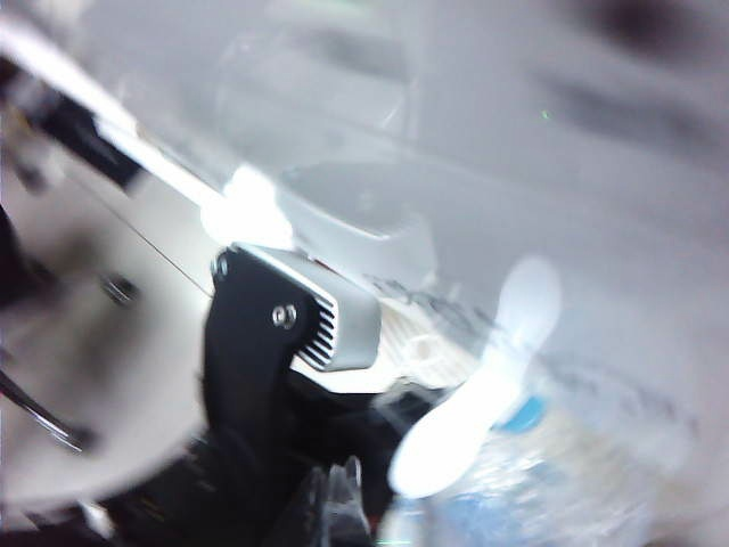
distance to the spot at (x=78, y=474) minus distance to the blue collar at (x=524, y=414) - 1.0 m
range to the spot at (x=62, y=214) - 1.5 m
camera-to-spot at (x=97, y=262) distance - 1.4 m
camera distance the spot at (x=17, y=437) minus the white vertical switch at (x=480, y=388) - 1.1 m
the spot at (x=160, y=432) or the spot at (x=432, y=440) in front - the spot at (x=432, y=440)
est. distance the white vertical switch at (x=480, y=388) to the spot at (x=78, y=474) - 1.3 m
